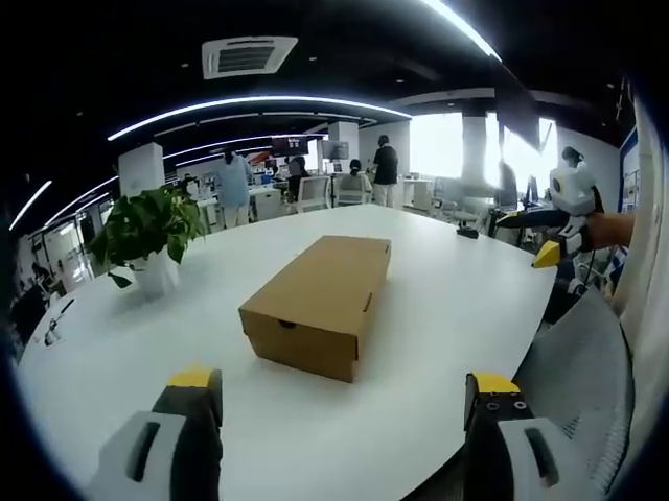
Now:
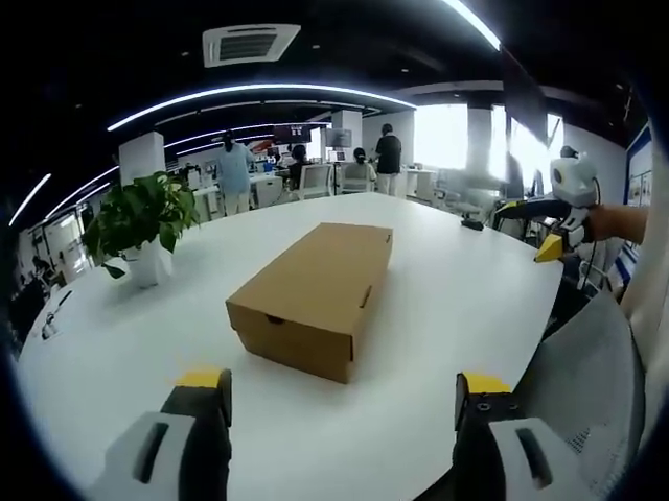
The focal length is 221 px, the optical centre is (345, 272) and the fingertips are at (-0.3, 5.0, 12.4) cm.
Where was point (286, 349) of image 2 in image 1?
[296, 352]
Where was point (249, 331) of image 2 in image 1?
[260, 336]
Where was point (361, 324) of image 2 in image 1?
[364, 327]
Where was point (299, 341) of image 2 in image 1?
[308, 344]
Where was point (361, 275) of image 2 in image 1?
[362, 283]
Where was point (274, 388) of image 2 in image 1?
[283, 390]
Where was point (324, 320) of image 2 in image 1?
[331, 323]
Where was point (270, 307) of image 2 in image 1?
[281, 313]
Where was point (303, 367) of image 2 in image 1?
[311, 369]
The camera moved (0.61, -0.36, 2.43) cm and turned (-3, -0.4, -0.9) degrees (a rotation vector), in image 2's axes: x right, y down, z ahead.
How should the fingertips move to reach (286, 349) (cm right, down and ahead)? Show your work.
Match in image 1: (296, 352)
Lens distortion: small
With the camera's turn undone = (296, 352) rotated by (3, 0.4, 0.9) degrees = (297, 338)
Disparity in x = 297 - 286 = 11 px
Pixels from centre = 297 - 345 = -48 px
Depth = (focal length * move right - pixels from centre * move ahead) / disparity = (221 * 0.61 - (-48) * 2.43) / 11 = (134.81 - (-116.64)) / 11 = 251.45 / 11 = 22.9 cm
Right of the camera: about -6.5 cm
Down from the camera: about 8.5 cm
Offset = (right, down, depth) - fingertips = (-6.5, 8.5, 22.9) - (-0.3, 5.0, 12.4) = (-6.2, 3.5, 10.5) cm
Is that point where the fingertips would close? no
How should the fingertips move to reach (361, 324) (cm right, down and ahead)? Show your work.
Match in image 1: (364, 327)
Lens distortion: small
With the camera's turn undone = (364, 327) rotated by (3, 0.4, 0.9) degrees = (365, 315)
Disparity in y = 315 - 324 = -9 px, too small to triangulate
Depth by eye: about 22.9 cm
Right of the camera = (x - centre x) * depth / focal length = (361 - 345) * 22.9 / 221 = 1.7 cm
Down from the camera = (y - centre y) * depth / focal length = (324 - 272) * 22.9 / 221 = 5.4 cm
Offset = (right, down, depth) - fingertips = (1.7, 5.4, 22.9) - (-0.3, 5.0, 12.4) = (2.0, 0.4, 10.5) cm
Is that point where the fingertips would close? no
